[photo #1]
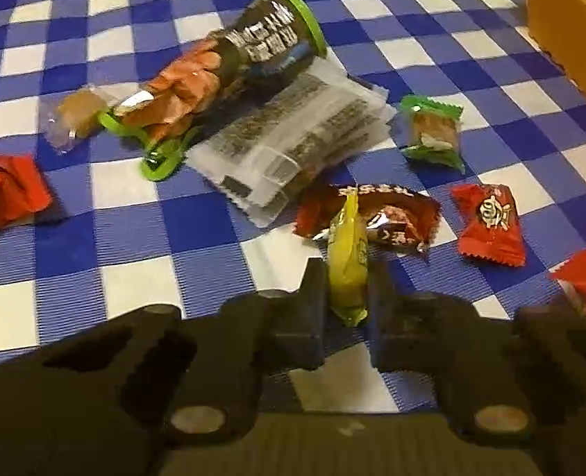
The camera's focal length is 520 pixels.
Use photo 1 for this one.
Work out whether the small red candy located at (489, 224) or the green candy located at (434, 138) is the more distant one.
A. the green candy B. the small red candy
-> A. the green candy
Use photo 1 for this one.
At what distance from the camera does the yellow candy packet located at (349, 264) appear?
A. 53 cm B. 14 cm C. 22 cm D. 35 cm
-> B. 14 cm
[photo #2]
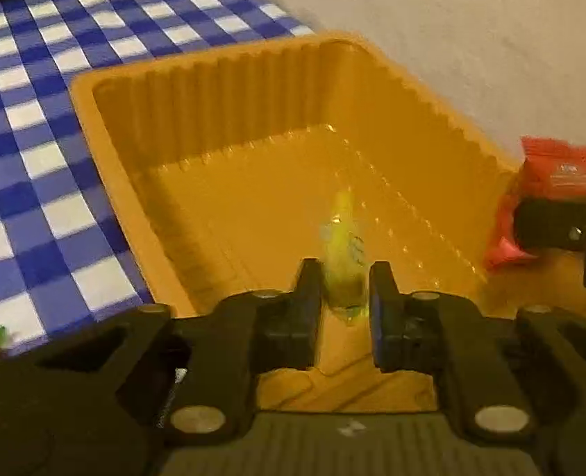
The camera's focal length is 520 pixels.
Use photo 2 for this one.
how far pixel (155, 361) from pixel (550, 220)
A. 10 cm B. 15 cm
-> B. 15 cm
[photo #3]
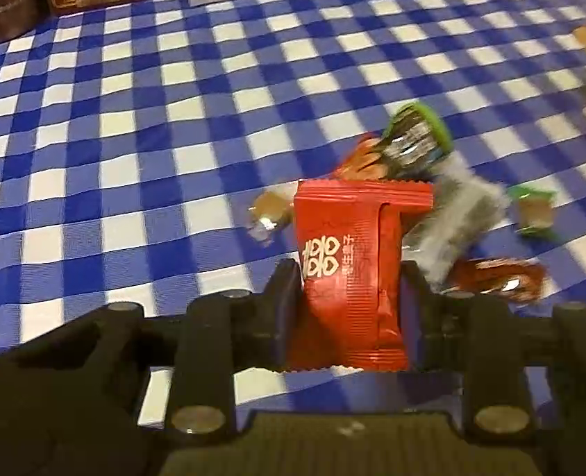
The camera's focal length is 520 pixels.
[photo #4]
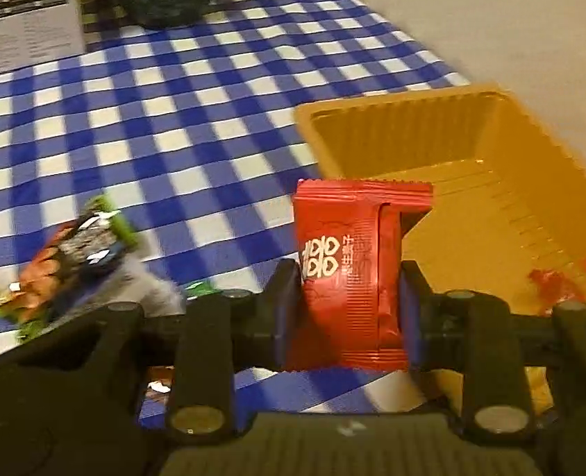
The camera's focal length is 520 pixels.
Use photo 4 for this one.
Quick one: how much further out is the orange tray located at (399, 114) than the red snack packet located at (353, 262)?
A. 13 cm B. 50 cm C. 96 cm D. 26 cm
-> D. 26 cm
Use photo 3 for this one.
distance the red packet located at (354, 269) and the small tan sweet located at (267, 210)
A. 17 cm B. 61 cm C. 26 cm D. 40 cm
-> A. 17 cm
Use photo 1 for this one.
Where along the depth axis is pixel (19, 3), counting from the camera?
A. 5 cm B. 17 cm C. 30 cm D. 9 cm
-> C. 30 cm
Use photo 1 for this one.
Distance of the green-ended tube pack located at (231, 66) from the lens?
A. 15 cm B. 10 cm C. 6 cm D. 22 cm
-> D. 22 cm
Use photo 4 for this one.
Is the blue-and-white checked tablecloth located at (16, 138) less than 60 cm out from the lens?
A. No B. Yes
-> B. Yes
